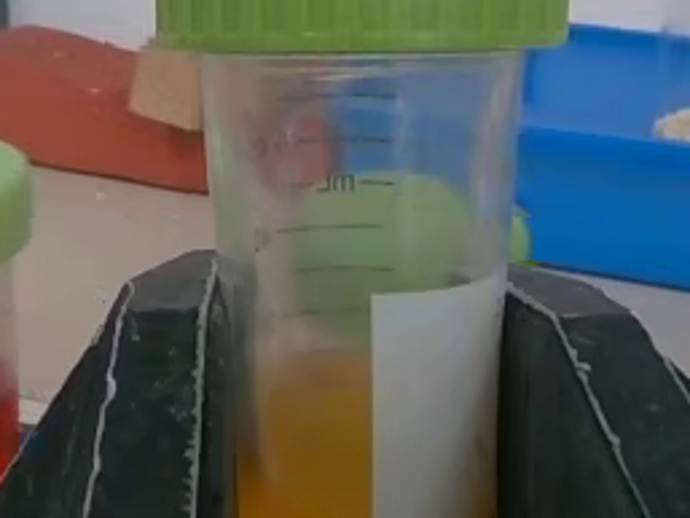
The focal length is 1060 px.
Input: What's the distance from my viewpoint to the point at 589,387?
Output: 2.9 inches
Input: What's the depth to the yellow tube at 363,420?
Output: 3.2 inches
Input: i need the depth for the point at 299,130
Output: 3.0 inches
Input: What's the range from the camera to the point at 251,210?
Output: 3.2 inches
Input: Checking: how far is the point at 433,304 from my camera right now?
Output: 3.2 inches
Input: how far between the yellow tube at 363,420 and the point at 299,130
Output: 0.9 inches
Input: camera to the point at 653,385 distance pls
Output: 2.9 inches
